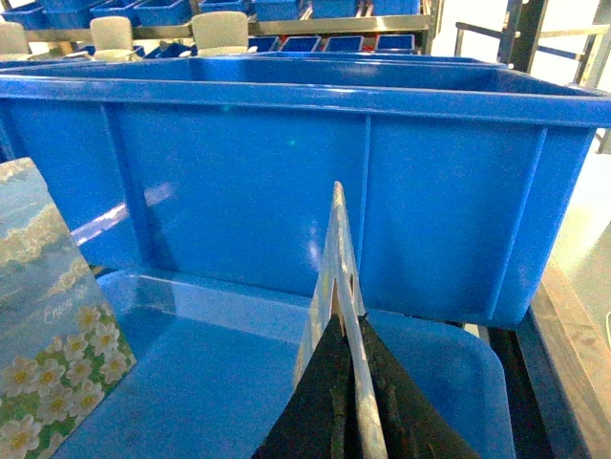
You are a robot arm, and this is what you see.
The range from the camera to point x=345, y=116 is 23.6 cm.
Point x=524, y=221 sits 24.5 cm from the camera.
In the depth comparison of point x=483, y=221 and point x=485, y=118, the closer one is point x=485, y=118.
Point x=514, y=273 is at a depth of 26.5 cm.
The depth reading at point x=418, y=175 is 24.5 cm.
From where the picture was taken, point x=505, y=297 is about 27.5 cm away.
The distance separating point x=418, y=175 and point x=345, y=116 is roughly 6.0 cm.
